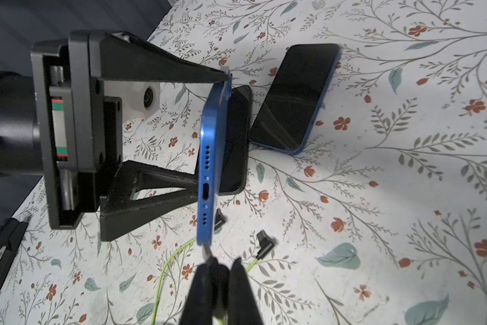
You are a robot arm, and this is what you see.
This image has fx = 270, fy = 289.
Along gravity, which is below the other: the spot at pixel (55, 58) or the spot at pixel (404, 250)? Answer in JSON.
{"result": "spot at pixel (404, 250)"}
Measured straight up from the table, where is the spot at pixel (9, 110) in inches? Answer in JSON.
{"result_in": 8.5}
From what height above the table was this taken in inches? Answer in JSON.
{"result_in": 10.1}
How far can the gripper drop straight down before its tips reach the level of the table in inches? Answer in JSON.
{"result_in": 6.4}
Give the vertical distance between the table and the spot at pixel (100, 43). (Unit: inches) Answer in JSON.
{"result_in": 8.5}
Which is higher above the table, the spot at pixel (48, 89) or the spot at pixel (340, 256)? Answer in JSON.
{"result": "spot at pixel (48, 89)"}
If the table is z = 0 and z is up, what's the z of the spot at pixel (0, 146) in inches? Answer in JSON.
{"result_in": 8.2}
